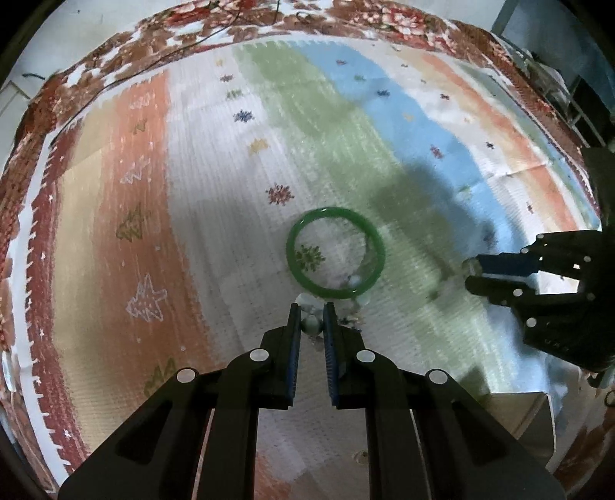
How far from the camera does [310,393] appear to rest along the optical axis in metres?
0.14

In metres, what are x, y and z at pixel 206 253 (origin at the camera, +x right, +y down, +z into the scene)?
(-0.078, -0.001, 0.164)

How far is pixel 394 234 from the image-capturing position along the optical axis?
0.19 metres

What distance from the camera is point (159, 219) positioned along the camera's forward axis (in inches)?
6.62

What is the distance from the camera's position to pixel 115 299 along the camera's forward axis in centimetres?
14.0

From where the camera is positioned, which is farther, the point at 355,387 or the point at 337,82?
the point at 337,82

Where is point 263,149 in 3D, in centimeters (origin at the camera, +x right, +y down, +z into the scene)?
(-4.5, -9.9, 20.5)

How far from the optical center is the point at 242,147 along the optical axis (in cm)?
20.3

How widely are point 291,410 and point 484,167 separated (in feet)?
1.14

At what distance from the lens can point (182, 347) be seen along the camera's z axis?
13.8cm

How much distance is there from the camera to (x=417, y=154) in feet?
0.74

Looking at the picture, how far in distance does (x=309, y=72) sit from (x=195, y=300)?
1.083 ft

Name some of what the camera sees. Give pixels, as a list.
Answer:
- beaded bracelet (312,324)
- green bangle (335,258)

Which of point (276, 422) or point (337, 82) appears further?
point (337, 82)

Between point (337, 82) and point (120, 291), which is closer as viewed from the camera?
point (120, 291)

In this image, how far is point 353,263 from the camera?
0.574 ft

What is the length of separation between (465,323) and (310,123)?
0.25m

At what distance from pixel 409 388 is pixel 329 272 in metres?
0.11
